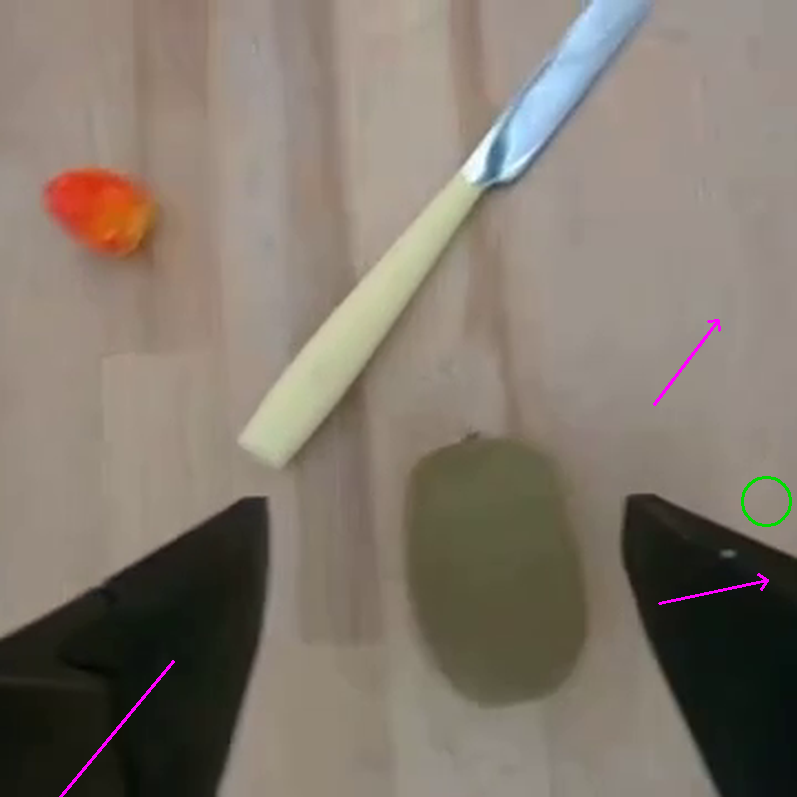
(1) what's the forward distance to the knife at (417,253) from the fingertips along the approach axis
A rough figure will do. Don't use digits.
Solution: one hundred twenty-seven millimetres
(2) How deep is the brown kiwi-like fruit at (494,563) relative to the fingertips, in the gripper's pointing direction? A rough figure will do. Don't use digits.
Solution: fifty-six millimetres
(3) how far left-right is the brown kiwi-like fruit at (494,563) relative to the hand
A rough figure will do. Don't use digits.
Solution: nineteen millimetres right
